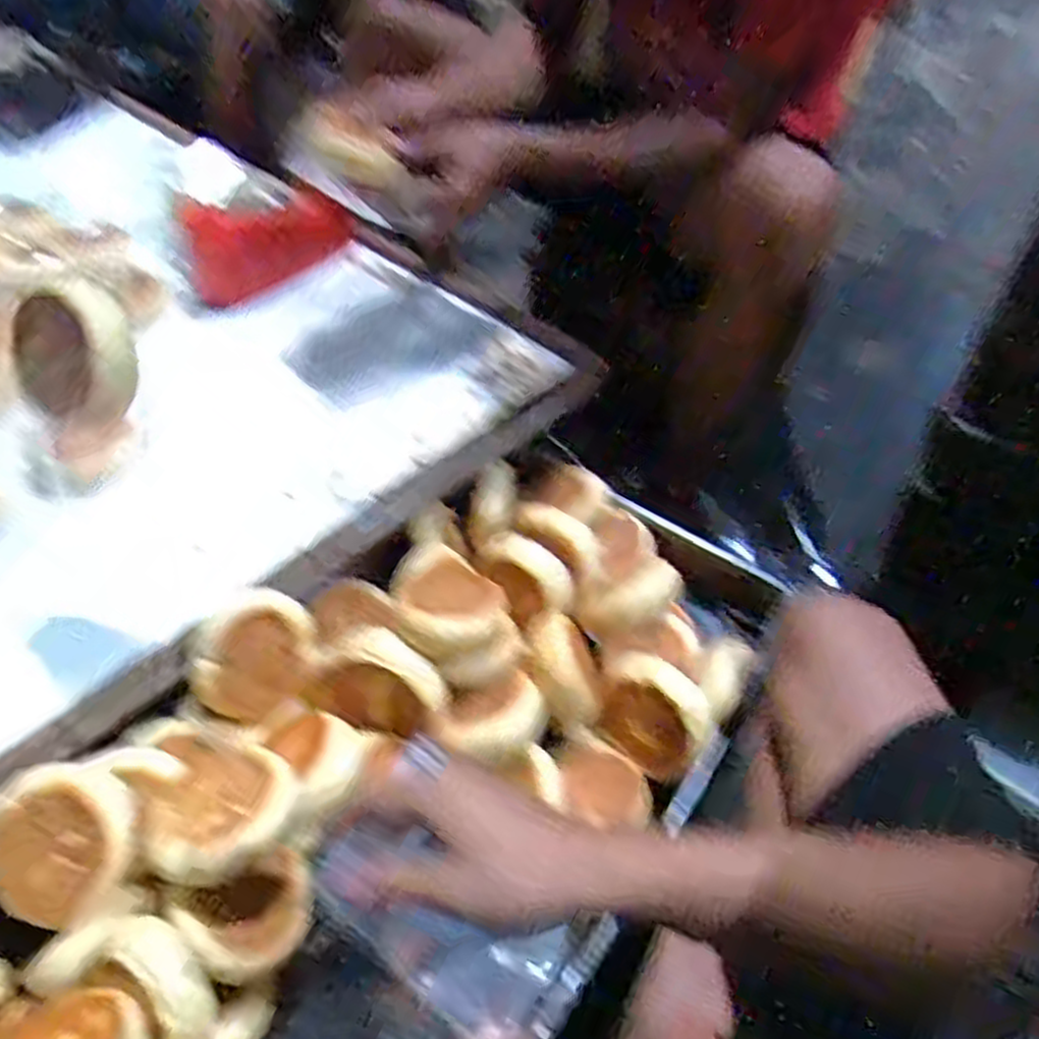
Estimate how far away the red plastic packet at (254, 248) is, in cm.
96.0
